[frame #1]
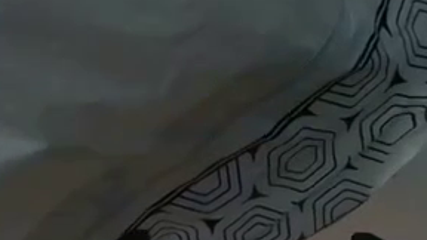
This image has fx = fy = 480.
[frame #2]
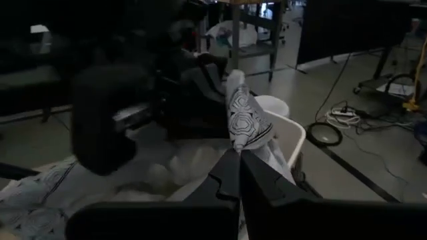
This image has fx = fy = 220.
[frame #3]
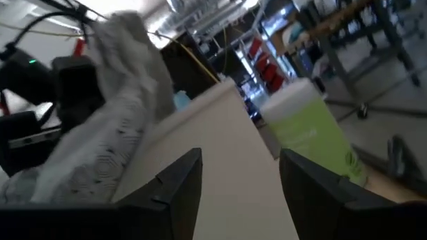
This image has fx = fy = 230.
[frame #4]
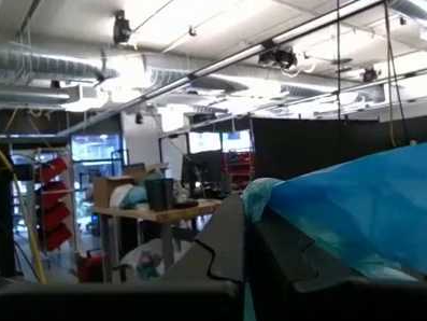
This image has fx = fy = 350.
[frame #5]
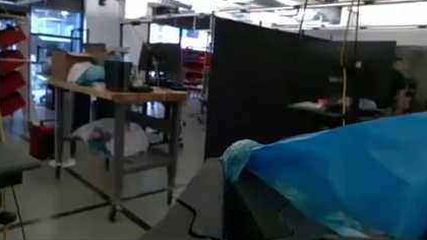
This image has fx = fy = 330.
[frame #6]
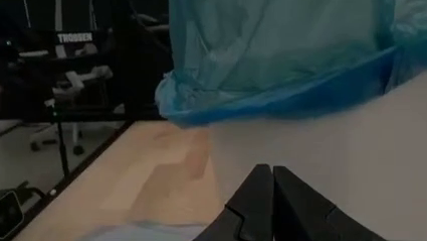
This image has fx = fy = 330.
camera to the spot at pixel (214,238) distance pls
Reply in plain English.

Depth: 0.061 meters.

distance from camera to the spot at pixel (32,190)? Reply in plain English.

Looks like 0.452 meters.

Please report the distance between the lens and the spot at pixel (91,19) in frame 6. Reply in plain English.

The depth is 2.618 meters.

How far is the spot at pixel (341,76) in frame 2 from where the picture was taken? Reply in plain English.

I'd say 2.840 meters.

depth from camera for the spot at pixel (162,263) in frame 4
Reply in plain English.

The spot at pixel (162,263) in frame 4 sits about 2.799 meters away.

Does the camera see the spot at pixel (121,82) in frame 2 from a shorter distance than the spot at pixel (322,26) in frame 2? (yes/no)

yes

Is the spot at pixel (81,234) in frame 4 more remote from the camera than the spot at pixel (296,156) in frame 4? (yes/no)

yes

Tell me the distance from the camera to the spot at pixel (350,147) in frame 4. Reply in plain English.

2.849 meters.

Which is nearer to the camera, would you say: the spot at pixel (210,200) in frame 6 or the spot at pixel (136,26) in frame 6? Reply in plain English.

The closer one is the spot at pixel (210,200) in frame 6.

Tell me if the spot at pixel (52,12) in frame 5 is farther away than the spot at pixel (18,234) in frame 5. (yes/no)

yes

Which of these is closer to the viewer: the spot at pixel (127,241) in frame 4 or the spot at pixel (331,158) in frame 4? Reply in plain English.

Should be the spot at pixel (331,158) in frame 4.

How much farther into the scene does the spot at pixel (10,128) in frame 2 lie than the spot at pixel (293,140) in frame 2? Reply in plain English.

About 1.715 meters.

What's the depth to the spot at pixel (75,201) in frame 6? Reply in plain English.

I'd estimate 0.453 meters.

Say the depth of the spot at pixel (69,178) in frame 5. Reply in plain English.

3.200 meters from the camera.

